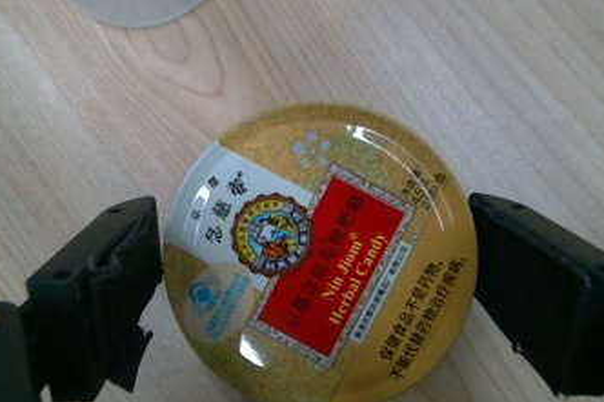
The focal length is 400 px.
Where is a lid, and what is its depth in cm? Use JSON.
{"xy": [319, 266], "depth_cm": 8.7}
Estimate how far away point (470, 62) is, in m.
0.108
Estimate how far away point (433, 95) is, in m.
0.108
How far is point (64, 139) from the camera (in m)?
0.112
